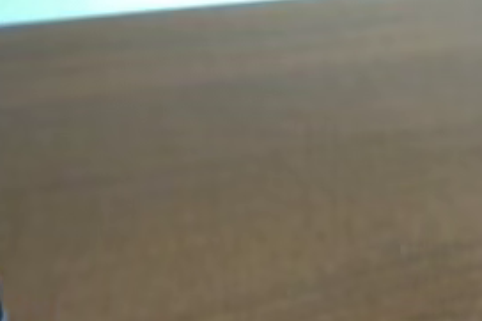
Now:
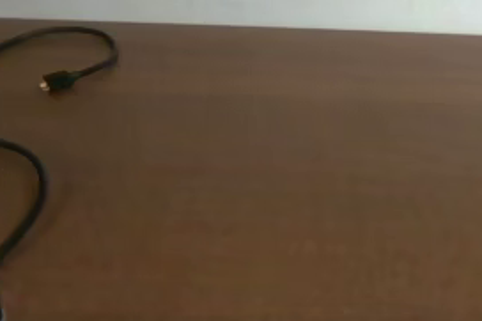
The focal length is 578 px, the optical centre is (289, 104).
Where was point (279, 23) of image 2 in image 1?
[119, 10]
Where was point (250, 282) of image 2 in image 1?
[119, 289]
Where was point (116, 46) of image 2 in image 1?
out of view
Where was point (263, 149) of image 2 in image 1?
[117, 152]
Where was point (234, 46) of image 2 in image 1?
[76, 42]
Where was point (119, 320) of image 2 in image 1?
out of view
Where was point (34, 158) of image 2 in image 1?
out of view
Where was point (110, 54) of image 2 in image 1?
out of view
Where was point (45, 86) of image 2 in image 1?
out of view
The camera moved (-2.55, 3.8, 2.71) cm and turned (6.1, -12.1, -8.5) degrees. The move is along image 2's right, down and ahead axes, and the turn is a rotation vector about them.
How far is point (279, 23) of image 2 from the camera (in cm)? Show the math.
Same point in image 1: (119, 10)
Lens distortion: small
With the camera's turn undone = (119, 10) rotated by (-6.1, 12.1, 8.5) degrees = (257, 60)
Disparity in y = 60 - 23 = 37 px
Pixels from centre = 60 - 104 = -44 px
Depth = (focal length · move down - pixels from centre · move ahead) / disparity = (578 · 3.8 - (-44) · 2.71) / 37 = (2196.4 - (-119.24)) / 37 = 2315.64 / 37 = 62.6 cm
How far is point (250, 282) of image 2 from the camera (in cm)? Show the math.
Same point in image 1: (119, 289)
Lens distortion: small
With the camera's turn undone = (119, 289) rotated by (-6.1, 12.1, 8.5) degrees = (212, 331)
Disparity in y = 331 - 282 = 49 px
Pixels from centre = 331 - 104 = 227 px
Depth = (focal length · move down - pixels from centre · move ahead) / disparity = (578 · 3.8 - 227 · 2.71) / 49 = (2196.4 - 615.17) / 49 = 1581.23 / 49 = 32.3 cm
